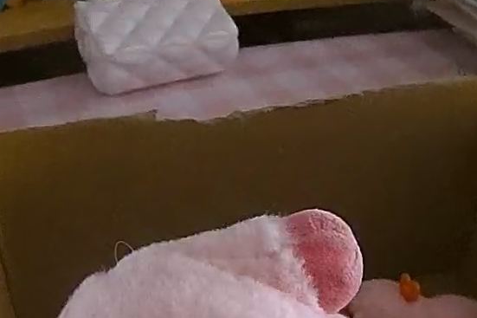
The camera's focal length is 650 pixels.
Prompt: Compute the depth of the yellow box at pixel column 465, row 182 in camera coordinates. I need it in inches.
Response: About 11.9in from the camera.

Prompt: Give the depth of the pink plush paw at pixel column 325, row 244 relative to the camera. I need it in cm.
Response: Close to 12.8cm.

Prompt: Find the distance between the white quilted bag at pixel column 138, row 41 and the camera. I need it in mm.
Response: It's roughly 495mm from the lens.

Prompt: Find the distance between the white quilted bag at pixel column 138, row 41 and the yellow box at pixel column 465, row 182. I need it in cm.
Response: Roughly 29.6cm in a straight line.

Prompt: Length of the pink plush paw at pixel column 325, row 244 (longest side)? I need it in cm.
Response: About 2.0cm.

